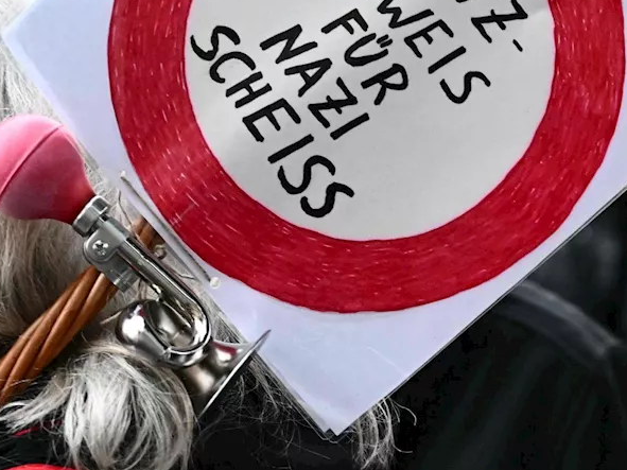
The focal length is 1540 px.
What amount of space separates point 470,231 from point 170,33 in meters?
0.30

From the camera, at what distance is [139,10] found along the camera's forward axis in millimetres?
1273

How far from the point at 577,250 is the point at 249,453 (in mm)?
1847

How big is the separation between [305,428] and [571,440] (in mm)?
598

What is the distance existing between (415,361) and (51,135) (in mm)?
350

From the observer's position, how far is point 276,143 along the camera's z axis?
1.27 meters

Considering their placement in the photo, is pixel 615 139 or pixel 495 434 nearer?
pixel 615 139

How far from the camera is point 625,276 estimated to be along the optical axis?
3091 millimetres

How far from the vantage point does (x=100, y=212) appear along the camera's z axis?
4.14 ft

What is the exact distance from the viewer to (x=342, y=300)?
1.27 meters

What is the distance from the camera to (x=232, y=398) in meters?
1.33

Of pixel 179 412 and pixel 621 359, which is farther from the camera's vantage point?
pixel 621 359

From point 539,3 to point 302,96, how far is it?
0.21 metres

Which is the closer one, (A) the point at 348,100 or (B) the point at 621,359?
(A) the point at 348,100

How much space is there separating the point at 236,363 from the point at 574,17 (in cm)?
40

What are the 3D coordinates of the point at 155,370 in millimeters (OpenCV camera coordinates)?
(-134, 115, 1318)

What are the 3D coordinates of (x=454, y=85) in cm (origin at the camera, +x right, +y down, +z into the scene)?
(12, -12, 125)

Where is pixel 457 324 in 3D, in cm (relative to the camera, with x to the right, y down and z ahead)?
(12, 7, 127)

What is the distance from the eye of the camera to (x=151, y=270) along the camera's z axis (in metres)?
1.27

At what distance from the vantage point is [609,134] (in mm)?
1247

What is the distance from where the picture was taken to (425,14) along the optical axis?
1.26 m
